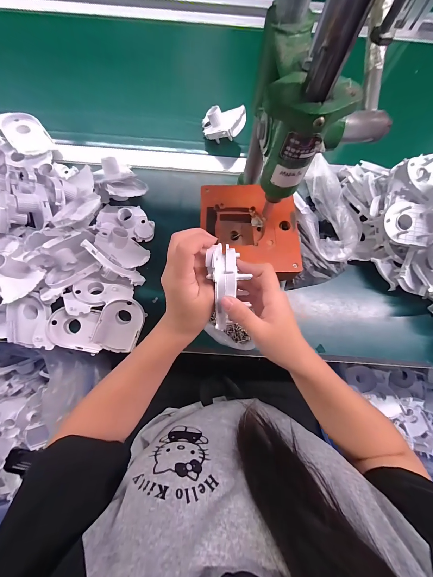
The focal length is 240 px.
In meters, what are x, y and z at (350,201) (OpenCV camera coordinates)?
(0.237, -0.154, 0.419)

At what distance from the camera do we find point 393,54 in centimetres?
64.8

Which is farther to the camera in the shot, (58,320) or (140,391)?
(58,320)

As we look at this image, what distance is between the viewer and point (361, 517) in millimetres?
198

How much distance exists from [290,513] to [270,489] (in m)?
0.027

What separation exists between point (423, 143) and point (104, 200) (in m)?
0.937

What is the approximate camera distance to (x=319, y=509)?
0.183 m

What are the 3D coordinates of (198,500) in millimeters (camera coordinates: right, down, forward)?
(-16, 195, 218)

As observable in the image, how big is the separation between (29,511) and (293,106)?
1.321 feet

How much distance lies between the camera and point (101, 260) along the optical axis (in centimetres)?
35.5

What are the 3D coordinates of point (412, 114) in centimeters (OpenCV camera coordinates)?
(59.5, -52.8, 71.7)

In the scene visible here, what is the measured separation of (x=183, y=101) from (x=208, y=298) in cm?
111.1

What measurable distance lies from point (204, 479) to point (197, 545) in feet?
0.174

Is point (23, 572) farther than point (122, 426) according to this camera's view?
No

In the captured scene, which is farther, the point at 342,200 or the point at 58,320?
the point at 342,200

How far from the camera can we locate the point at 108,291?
1.195 ft

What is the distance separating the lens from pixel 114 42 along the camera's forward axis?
2.741 ft

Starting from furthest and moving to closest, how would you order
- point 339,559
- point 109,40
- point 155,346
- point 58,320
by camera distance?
1. point 109,40
2. point 58,320
3. point 155,346
4. point 339,559

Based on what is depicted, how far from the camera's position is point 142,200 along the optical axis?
1.506ft

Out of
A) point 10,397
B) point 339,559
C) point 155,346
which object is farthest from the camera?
point 10,397

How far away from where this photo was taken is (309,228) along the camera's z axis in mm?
394

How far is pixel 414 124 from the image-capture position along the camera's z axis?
72.5 centimetres

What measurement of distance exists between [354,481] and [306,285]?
0.263 m
